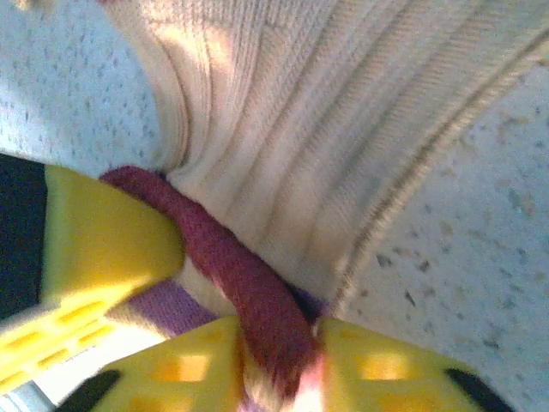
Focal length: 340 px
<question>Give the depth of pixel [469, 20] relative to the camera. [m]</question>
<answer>It's about 0.068 metres away.</answer>
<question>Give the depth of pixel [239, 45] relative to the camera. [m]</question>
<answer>It's about 0.093 metres away.</answer>
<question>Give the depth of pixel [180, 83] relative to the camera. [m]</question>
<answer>It's about 0.107 metres away.</answer>
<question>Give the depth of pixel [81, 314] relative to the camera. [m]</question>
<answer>It's about 0.083 metres away.</answer>
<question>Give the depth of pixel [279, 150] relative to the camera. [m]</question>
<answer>It's about 0.096 metres away.</answer>
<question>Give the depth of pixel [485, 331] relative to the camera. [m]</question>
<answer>It's about 0.082 metres away.</answer>
